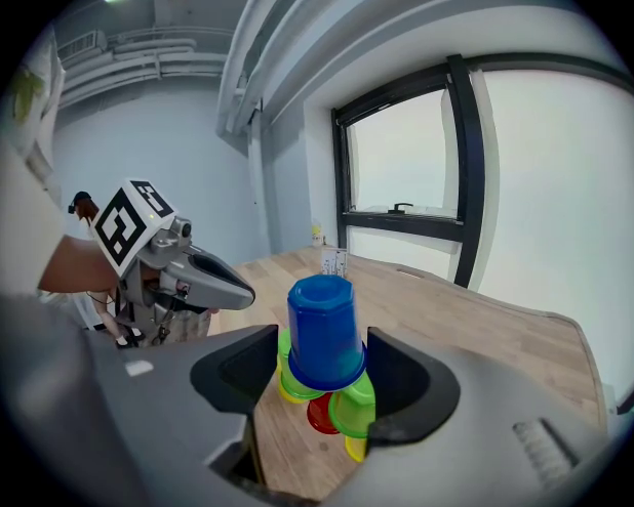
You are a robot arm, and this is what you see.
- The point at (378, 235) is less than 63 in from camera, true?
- Yes
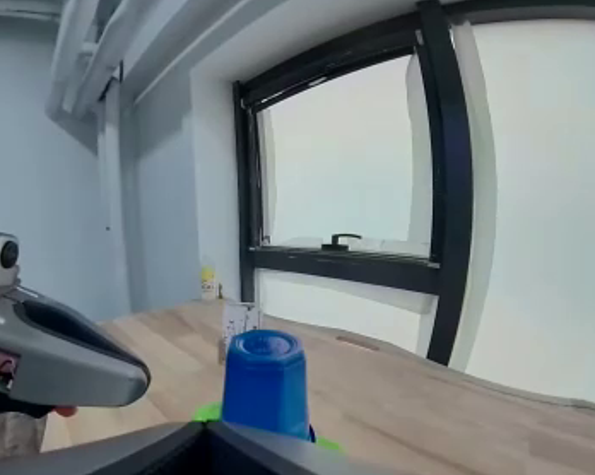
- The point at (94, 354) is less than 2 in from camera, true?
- No
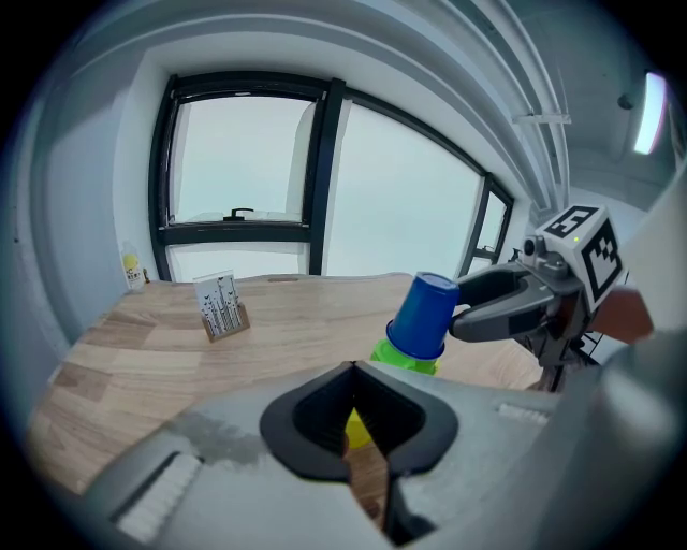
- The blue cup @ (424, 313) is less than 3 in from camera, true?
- No
